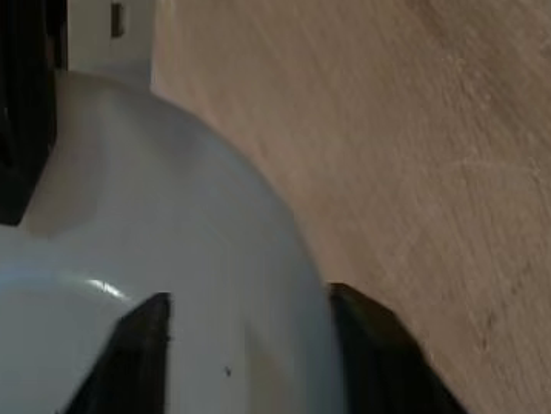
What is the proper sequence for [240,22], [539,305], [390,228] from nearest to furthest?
[539,305], [390,228], [240,22]

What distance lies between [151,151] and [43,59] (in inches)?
1.16

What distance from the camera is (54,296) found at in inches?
5.42

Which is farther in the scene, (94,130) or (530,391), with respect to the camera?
(530,391)

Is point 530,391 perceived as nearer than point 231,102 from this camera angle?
Yes

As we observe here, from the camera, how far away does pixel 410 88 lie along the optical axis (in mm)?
247

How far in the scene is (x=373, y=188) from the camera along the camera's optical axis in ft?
0.907

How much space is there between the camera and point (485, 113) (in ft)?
0.705

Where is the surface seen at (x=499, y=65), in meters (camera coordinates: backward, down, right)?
(-0.208, -0.044, 0.069)

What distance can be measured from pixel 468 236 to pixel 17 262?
0.154m

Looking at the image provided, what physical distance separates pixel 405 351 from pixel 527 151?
136 millimetres

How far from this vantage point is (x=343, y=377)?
0.305ft

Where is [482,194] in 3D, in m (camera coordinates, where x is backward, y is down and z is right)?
(-0.221, -0.004, 0.068)

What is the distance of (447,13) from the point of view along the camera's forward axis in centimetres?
22.6

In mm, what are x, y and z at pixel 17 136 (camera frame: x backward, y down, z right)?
(-132, -15, -55)

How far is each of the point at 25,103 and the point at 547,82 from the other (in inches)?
5.69

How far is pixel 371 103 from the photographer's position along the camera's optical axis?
0.271 m

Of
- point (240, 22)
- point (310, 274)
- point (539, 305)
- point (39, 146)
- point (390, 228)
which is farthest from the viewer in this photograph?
point (240, 22)

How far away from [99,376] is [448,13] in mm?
187

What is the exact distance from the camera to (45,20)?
12.7cm

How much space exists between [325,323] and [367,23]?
194mm

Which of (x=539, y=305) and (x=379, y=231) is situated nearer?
(x=539, y=305)

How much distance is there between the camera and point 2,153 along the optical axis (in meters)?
0.132
